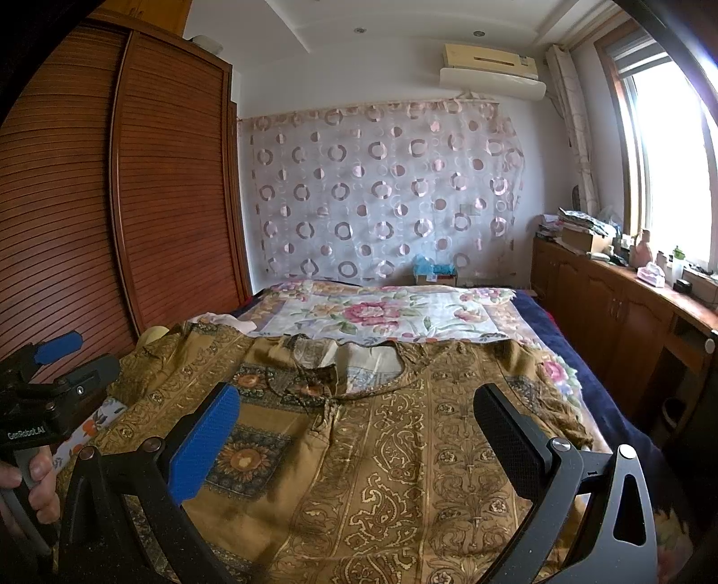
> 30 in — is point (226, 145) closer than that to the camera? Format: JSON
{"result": false}
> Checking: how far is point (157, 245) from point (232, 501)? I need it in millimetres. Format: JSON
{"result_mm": 952}
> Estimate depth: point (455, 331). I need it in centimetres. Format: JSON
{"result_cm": 98.4}
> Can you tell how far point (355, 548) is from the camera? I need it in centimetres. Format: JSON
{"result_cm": 13.3}
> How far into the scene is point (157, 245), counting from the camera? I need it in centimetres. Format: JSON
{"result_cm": 79.5}
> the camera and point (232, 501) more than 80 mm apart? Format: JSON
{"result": true}
